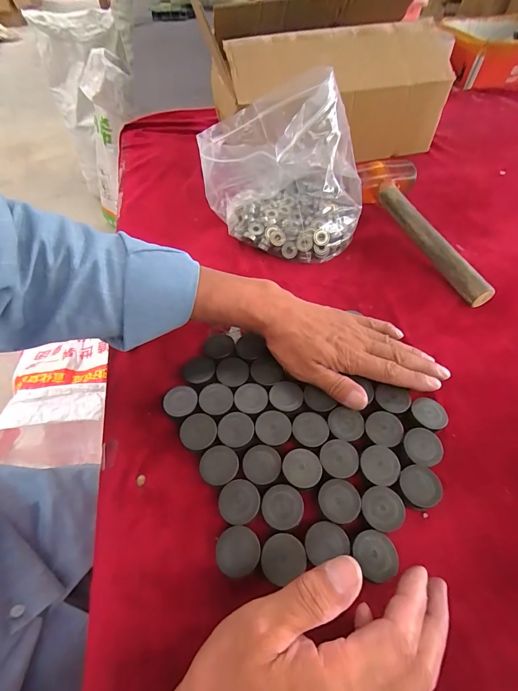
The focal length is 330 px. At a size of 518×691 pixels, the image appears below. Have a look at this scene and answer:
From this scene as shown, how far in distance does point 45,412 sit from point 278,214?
69.5cm

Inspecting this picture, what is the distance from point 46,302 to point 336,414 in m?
0.281

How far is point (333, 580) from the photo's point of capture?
0.597 feet

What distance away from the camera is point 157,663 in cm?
21.0

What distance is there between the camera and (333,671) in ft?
0.513

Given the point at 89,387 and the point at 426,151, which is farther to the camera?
the point at 89,387

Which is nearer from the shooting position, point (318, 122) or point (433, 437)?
point (433, 437)

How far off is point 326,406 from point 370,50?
0.679 m

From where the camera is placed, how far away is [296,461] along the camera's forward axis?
0.930 ft

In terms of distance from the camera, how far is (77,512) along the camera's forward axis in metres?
0.419

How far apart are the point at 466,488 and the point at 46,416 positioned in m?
0.832

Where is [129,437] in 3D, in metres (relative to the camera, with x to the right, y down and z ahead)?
(-0.121, 0.086, 0.309)

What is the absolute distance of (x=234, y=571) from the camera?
240mm

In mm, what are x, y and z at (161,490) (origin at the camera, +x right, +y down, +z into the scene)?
(-85, 126, 288)

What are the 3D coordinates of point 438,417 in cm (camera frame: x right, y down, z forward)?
(16.5, 6.6, 30.3)

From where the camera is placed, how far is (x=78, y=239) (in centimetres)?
28.8

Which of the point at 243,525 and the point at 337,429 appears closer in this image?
the point at 243,525

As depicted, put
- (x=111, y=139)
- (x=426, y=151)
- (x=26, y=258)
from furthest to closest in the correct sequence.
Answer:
(x=111, y=139), (x=426, y=151), (x=26, y=258)

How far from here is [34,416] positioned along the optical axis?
2.504 ft

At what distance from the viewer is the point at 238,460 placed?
0.940 feet

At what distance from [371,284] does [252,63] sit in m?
0.451

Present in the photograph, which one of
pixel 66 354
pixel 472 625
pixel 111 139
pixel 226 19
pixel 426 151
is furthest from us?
pixel 111 139

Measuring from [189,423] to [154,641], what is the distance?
0.494ft
